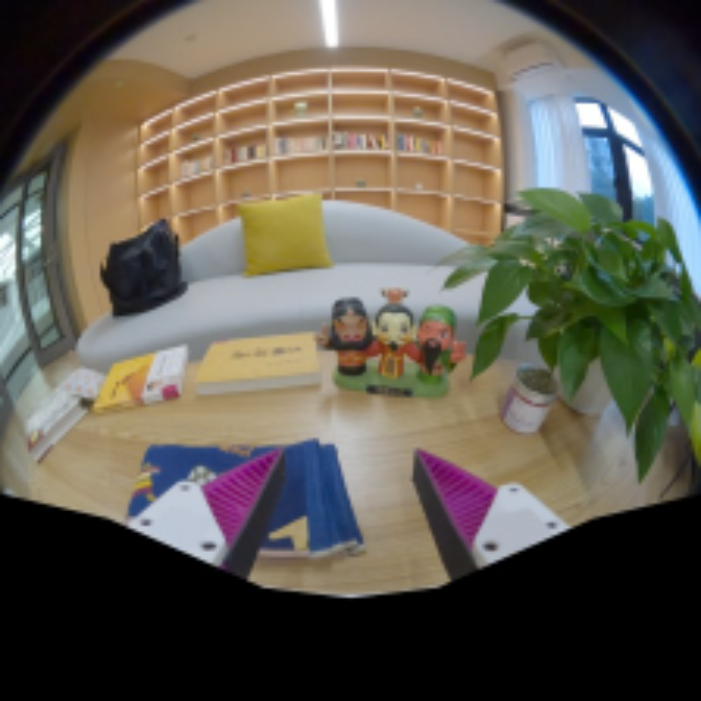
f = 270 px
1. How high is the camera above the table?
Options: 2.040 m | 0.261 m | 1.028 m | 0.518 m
0.261 m
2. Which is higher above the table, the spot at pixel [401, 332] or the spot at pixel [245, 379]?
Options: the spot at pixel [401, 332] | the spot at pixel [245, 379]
the spot at pixel [401, 332]
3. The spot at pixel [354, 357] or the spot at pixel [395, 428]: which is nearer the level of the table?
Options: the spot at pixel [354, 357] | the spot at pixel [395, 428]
the spot at pixel [395, 428]
